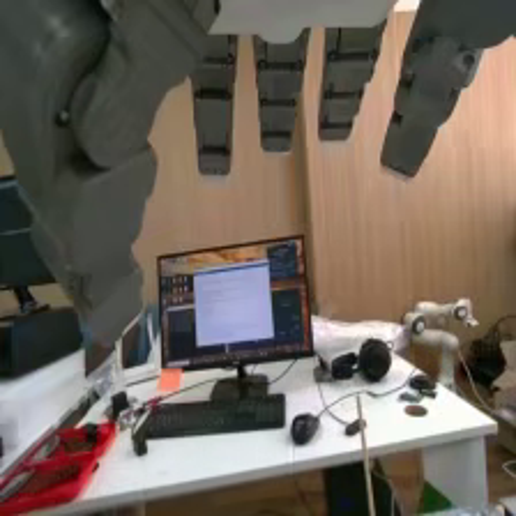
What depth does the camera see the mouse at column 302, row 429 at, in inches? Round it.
31in
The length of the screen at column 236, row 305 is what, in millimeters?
518mm
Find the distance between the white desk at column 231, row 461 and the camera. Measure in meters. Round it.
0.76m
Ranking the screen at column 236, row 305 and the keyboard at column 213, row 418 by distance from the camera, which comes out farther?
the screen
